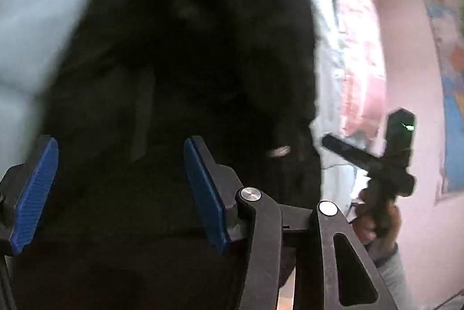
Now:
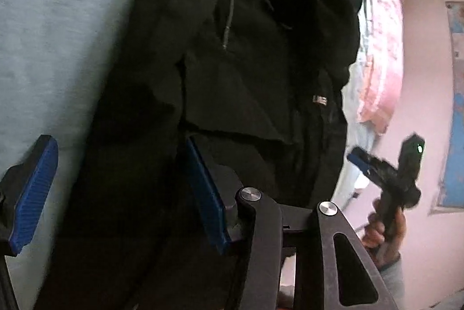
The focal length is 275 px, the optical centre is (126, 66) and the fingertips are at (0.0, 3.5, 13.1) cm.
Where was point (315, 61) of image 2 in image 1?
[270, 115]
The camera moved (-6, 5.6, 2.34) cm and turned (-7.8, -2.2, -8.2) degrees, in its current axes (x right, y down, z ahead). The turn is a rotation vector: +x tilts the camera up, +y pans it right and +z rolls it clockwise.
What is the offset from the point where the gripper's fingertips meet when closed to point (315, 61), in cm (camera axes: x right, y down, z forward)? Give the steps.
Same point in image 1: (270, 115)
Lens distortion: too large to triangulate
Depth ≈ 26.2 cm
Right of the camera ≈ 21.9 cm
Down from the camera ≈ -0.6 cm
Offset = (right, down, depth) − fingertips = (21.9, -0.6, 26.2) − (0.0, 3.5, 13.1) = (21.9, -4.1, 13.1) cm
Would the fingertips close on that exact spot? no
